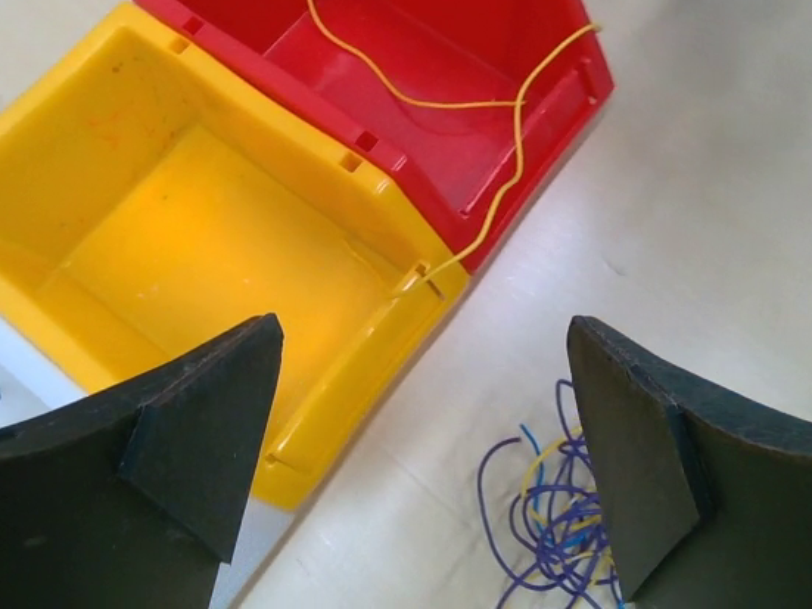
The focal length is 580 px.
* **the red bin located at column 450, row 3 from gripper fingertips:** 20.2 cm
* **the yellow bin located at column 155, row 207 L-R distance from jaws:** 13.7 cm left
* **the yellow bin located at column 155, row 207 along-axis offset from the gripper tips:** 11.9 cm
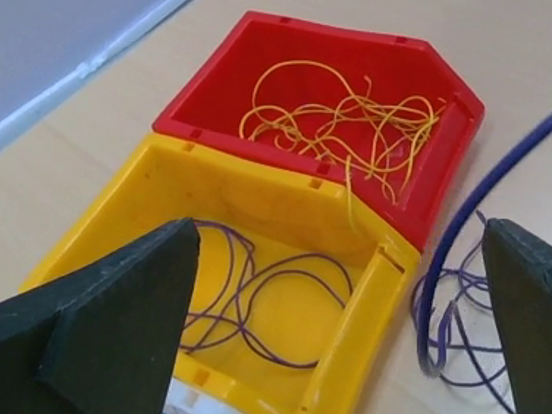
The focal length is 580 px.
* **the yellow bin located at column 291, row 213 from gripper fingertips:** 19.5 cm
